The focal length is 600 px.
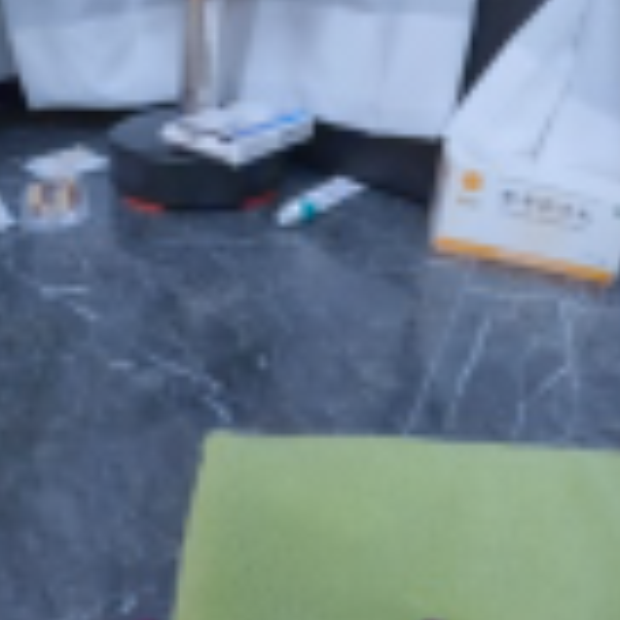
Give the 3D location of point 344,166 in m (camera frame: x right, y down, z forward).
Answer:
(0.032, -0.136, 0.552)

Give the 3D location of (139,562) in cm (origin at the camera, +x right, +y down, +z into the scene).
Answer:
(-7.1, 10.2, 22.3)

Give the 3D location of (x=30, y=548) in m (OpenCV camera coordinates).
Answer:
(-0.120, 0.098, 0.220)

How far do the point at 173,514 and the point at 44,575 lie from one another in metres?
0.064

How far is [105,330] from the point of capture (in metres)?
0.349

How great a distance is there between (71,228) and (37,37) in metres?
0.261

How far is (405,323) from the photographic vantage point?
38.4 centimetres

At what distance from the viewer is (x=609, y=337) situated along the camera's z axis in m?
0.404

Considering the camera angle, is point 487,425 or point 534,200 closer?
point 487,425

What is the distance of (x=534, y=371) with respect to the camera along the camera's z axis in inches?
14.09

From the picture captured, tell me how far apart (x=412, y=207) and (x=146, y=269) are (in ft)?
0.818

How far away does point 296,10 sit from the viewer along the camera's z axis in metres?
0.495

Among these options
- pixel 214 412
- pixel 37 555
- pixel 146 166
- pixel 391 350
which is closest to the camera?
pixel 37 555

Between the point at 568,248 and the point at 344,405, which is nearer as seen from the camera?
the point at 344,405

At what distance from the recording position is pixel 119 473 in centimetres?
26.0

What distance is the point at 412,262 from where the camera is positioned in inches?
17.75

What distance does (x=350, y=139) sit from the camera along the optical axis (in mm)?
531

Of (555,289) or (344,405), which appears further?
(555,289)

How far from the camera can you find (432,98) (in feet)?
1.554

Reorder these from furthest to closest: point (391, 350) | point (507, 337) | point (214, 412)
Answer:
point (507, 337)
point (391, 350)
point (214, 412)

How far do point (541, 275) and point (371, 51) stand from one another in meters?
0.234

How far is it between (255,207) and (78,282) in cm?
17.2

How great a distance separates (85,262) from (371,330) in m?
0.209
